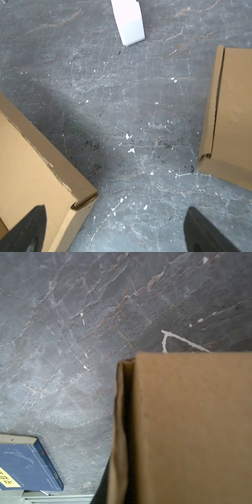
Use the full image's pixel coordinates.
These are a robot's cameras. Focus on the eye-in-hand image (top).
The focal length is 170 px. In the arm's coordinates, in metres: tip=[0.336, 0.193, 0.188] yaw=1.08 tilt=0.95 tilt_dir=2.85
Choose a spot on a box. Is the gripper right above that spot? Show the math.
Box: at (13, 161)
Going straight down, the gripper lands at: (146, 209)
Offset right in the image ≈ -0.215 m
Offset up in the image ≈ 0.071 m
Image right, in the arm's axes = (cos(yaw), sin(yaw)) = (cos(1.08), sin(1.08)) = (0.471, 0.882)
Image up, in the arm's axes = (-sin(yaw), cos(yaw)) = (-0.882, 0.471)
Move = offset right * image right + offset up * image up = -0.215 * (0.471, 0.882) + 0.071 * (-0.882, 0.471) = (-0.164, -0.156) m
Target = tip + move = (0.336, 0.193) + (-0.164, -0.156) = (0.172, 0.037) m
Distance to move = sqrt((-0.164)^2 + (-0.156)^2) = 0.226 m
Lined up (within 0.02 m)? 0.226 >= 0.02, so no
